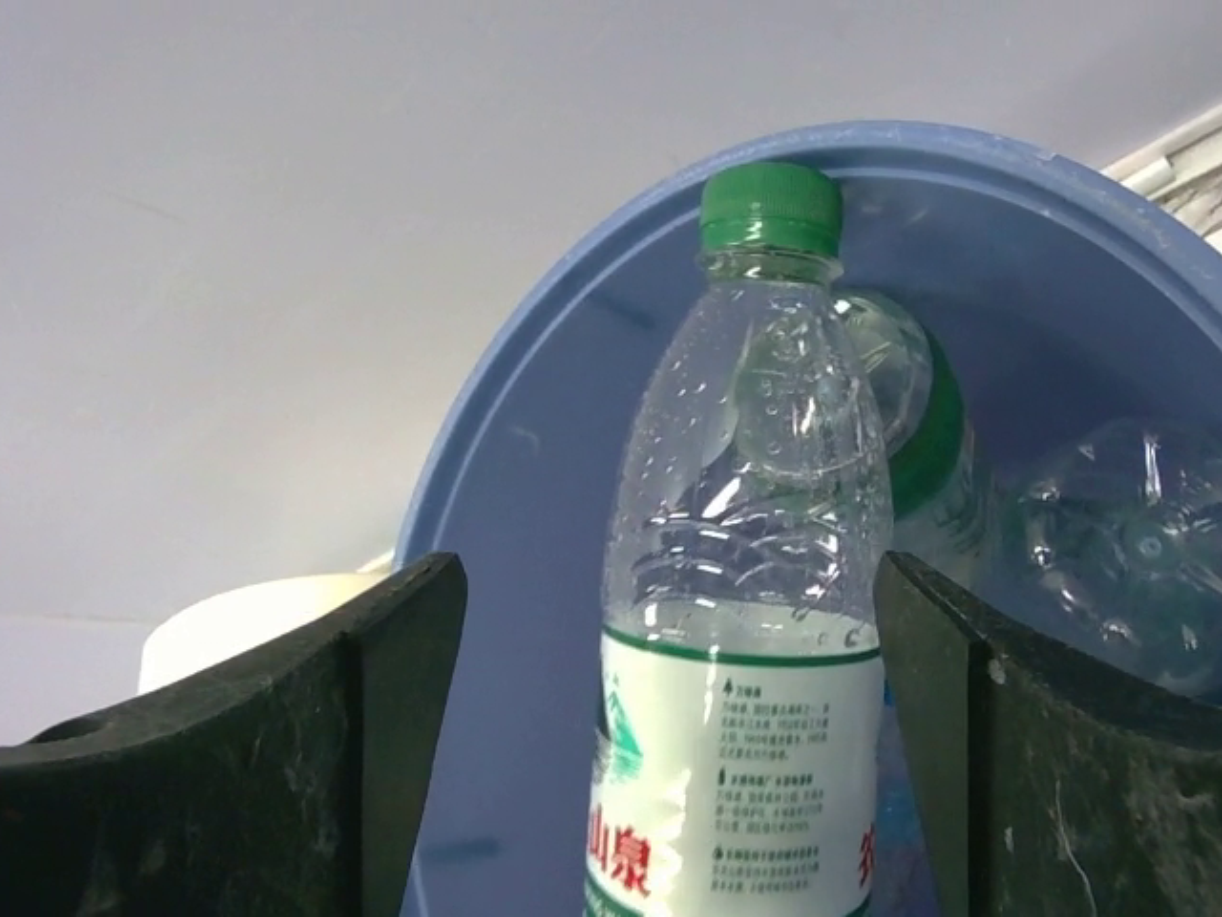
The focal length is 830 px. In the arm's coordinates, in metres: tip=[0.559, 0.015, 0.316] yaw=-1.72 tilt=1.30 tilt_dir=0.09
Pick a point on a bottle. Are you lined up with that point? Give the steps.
Bottle: pixel (734, 782)
Spot straight below the gripper: (735, 582)
Gap right in the picture ≈ -0.002 m
Gap up in the picture ≈ -0.037 m
Picture right, in the arm's axes = (cos(yaw), sin(yaw)) = (cos(-1.72), sin(-1.72)) = (-0.149, -0.989)
Picture up, in the arm's axes = (-sin(yaw), cos(yaw)) = (0.989, -0.149)
Move = gap right × picture right + gap up × picture up = -0.002 × (-0.149, -0.989) + (-0.037) × (0.989, -0.149) = (-0.036, 0.007) m
Goal = tip + move = (0.559, 0.015) + (-0.036, 0.007) = (0.523, 0.022) m
Distance to move = √((-0.036)² + 0.007²) = 0.037 m
Lined up (within 0.02 m)? 0.037 ≥ 0.02, so no
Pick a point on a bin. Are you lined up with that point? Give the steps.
Bin: pixel (1098, 323)
Spot straight below the gripper: (735, 582)
Gap right in the picture ≈ 0.065 m
Gap up in the picture ≈ 0.052 m
Picture right, in the arm's axes = (cos(yaw), sin(yaw)) = (cos(-1.72), sin(-1.72)) = (-0.149, -0.989)
Picture up, in the arm's axes = (-sin(yaw), cos(yaw)) = (0.989, -0.149)
Move = gap right × picture right + gap up × picture up = 0.065 × (-0.149, -0.989) + 0.052 × (0.989, -0.149) = (0.042, -0.072) m
Goal = tip + move = (0.559, 0.015) + (0.042, -0.072) = (0.601, -0.057) m
Distance to move = √(0.042² + (-0.072)²) = 0.083 m
Lined up (within 0.02 m)? 0.083 ≥ 0.02, so no
